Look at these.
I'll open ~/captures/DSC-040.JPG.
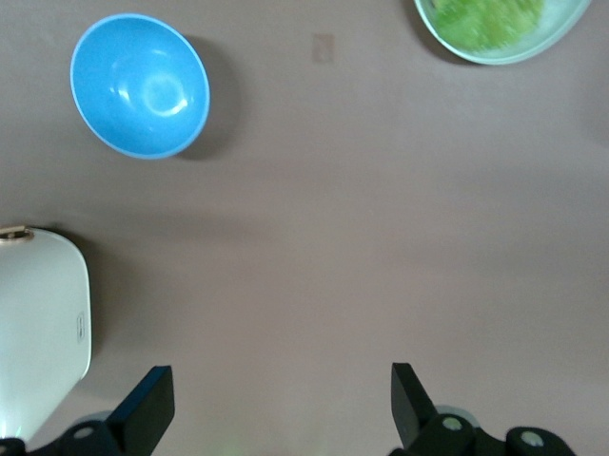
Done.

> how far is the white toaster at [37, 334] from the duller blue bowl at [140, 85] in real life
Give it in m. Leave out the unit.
0.29
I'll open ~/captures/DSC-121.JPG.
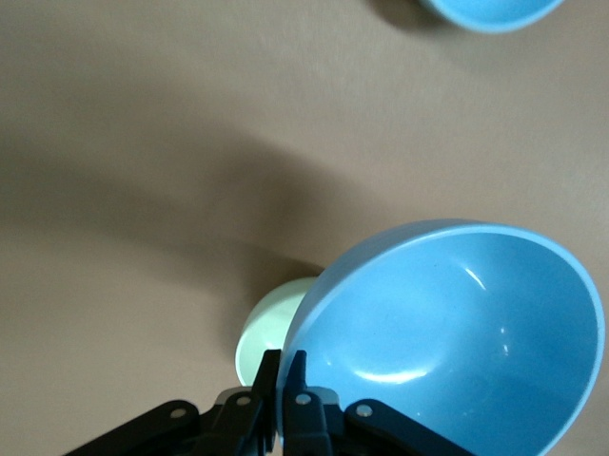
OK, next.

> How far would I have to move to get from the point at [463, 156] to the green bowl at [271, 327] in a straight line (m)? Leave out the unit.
0.22
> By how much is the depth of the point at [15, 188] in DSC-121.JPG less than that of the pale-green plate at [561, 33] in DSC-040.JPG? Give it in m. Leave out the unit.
0.12
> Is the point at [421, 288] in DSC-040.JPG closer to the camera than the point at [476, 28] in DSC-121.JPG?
no
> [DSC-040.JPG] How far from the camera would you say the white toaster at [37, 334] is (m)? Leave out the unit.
0.39
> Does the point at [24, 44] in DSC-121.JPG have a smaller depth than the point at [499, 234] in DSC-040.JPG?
yes
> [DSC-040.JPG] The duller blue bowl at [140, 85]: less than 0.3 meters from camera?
no
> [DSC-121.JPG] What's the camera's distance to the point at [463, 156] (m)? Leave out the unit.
0.32
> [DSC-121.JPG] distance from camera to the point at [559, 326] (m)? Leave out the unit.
0.15
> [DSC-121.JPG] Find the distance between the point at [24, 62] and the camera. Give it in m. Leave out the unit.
0.24
